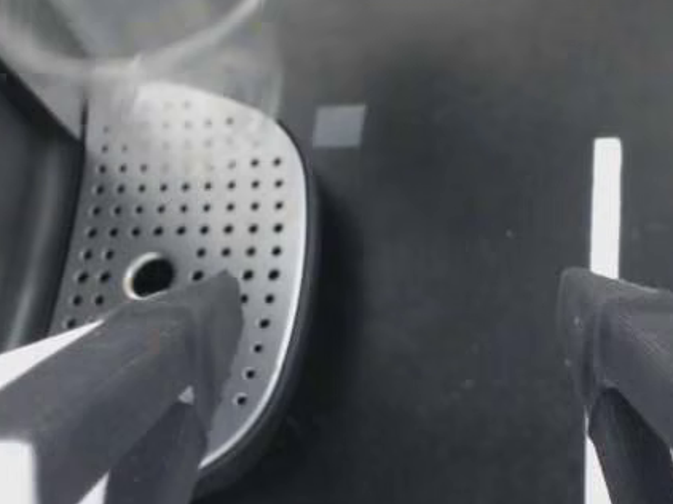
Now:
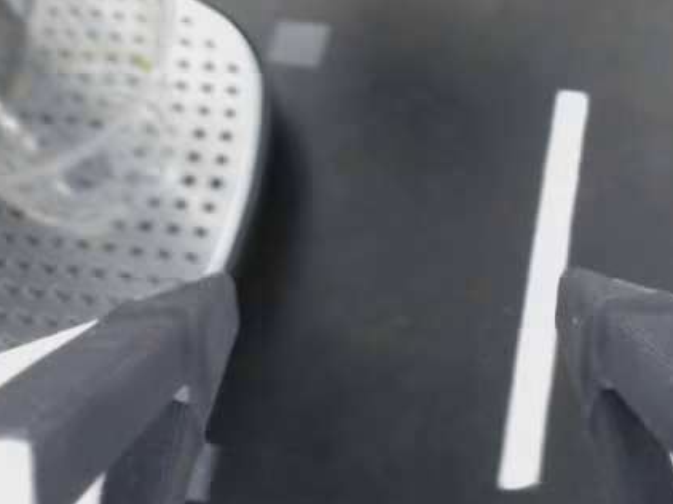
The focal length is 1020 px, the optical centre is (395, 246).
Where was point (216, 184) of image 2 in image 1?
[273, 274]
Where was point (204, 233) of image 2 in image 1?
[267, 324]
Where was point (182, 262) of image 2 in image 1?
[250, 352]
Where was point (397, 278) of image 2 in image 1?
[457, 343]
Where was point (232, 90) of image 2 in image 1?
[278, 182]
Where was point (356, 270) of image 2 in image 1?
[417, 340]
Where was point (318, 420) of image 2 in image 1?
[396, 491]
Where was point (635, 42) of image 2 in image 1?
[663, 79]
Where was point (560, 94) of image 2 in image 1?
[596, 142]
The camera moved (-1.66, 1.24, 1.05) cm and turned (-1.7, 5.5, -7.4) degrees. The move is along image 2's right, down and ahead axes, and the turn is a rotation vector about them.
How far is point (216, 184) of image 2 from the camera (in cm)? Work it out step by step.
Same point in image 1: (273, 274)
Lens distortion: small
With the camera's turn undone = (273, 274) rotated by (1.7, -5.5, 7.4) degrees = (172, 221)
Parallax in x = 172 - 216 = -44 px
Pixels from centre = 172 - 395 = -223 px
Depth = (focal length * move right - pixels from centre * move ahead) / parallax = (1020 * (-1.66) - (-223) * 1.05) / (-44) = (-1693.2 - (-234.15)) / (-44) = -1459.05 / (-44) = 33.2 cm
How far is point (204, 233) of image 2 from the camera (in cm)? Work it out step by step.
Same point in image 1: (267, 324)
Lens distortion: small
With the camera's turn undone = (267, 324) rotated by (1.7, -5.5, 7.4) degrees = (159, 271)
Parallax in x = 159 - 204 = -45 px
Pixels from centre = 159 - 395 = -236 px
Depth = (focal length * move right - pixels from centre * move ahead) / parallax = (1020 * (-1.66) - (-236) * 1.05) / (-45) = (-1693.2 - (-247.8)) / (-45) = -1445.4 / (-45) = 32.1 cm
